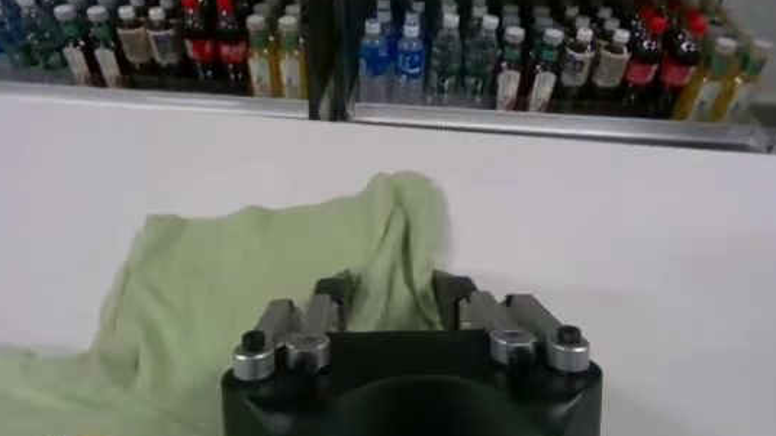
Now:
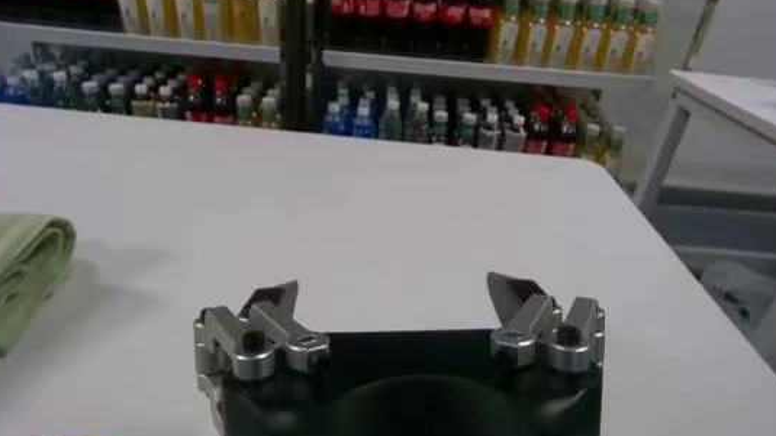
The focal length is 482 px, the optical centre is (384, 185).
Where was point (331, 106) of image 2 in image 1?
[369, 26]
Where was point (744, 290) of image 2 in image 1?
out of view
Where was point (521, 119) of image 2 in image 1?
[624, 35]
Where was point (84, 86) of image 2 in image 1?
[57, 11]
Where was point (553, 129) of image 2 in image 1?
[667, 47]
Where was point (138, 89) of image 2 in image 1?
[123, 13]
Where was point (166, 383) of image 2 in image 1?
out of view
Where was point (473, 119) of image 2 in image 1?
[558, 37]
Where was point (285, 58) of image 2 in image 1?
out of view
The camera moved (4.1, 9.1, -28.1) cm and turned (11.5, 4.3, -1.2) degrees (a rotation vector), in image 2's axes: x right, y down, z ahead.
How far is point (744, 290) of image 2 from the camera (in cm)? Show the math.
Same point in image 1: out of view, so can't triangulate
Depth ≈ 119.5 cm
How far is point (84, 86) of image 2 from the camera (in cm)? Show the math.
Same point in image 1: (57, 11)
Lens distortion: small
With the camera's turn undone = (57, 11) rotated by (-11.5, -4.3, 1.2) degrees = (23, 101)
Shift in x = 23 - 84 = -61 px
Pixels from centre = 23 - 384 = -361 px
Depth = (focal length · move right - pixels from centre · move ahead) / shift = (482 · 4.1 - (-361) · (-28.1)) / (-61) = (1976.2 - 10144.1) / (-61) = -8167.9 / (-61) = 133.9 cm
